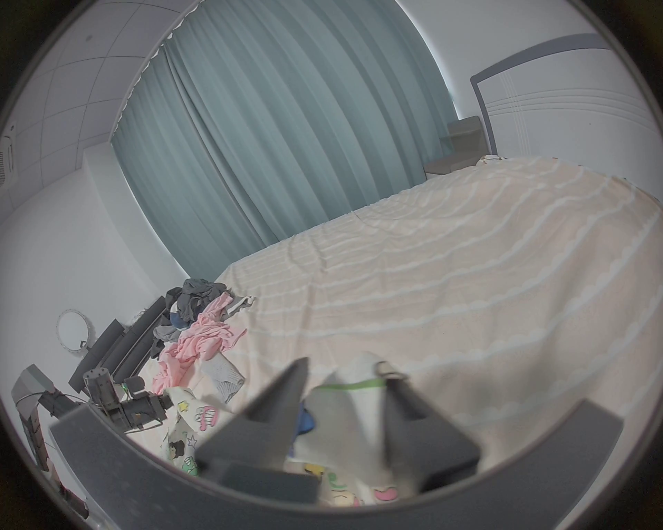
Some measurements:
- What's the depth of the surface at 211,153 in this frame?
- approx. 1108 mm
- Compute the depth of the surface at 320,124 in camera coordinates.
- approx. 955 mm
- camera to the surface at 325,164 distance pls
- approx. 1100 mm
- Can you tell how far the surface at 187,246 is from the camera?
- approx. 1804 mm
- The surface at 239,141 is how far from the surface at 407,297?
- approx. 1478 mm
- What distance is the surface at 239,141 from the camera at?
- approx. 1065 mm
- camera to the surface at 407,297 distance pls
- approx. 304 mm
